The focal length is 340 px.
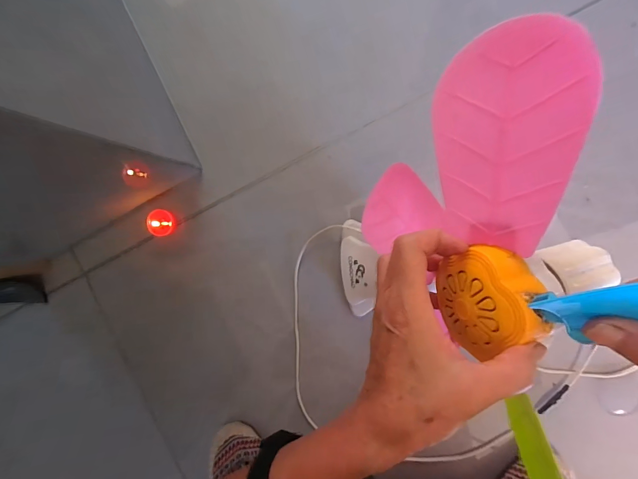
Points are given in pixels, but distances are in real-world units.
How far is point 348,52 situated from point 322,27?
42 mm

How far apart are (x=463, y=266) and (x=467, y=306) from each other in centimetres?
2.5

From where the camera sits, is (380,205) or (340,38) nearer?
(380,205)

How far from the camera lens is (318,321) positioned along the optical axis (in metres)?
0.422

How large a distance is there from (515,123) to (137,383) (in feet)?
1.797

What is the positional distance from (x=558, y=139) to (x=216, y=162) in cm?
34.7

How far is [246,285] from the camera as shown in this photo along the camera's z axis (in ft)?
1.498

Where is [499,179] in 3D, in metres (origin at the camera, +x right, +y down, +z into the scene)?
(0.103, -0.034, 0.191)

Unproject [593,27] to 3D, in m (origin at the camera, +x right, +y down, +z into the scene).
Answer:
(0.295, -0.227, 0.361)

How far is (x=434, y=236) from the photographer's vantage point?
0.200m

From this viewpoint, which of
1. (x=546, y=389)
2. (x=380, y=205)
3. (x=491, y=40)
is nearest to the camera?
(x=491, y=40)

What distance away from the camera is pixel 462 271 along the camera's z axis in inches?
8.40

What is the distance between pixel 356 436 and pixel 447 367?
0.065 metres

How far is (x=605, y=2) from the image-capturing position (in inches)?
14.62

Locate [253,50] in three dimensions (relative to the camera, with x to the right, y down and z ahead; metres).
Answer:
(-0.079, -0.226, 0.403)

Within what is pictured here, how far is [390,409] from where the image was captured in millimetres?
183

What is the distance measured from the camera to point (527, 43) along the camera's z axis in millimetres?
167

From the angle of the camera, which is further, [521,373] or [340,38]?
[340,38]

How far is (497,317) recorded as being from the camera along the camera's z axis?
0.629 feet

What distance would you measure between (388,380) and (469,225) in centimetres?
10.5

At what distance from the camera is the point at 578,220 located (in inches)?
14.81

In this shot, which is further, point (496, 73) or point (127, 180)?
point (127, 180)

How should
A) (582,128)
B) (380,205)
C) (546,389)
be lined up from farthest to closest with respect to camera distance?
(546,389)
(380,205)
(582,128)
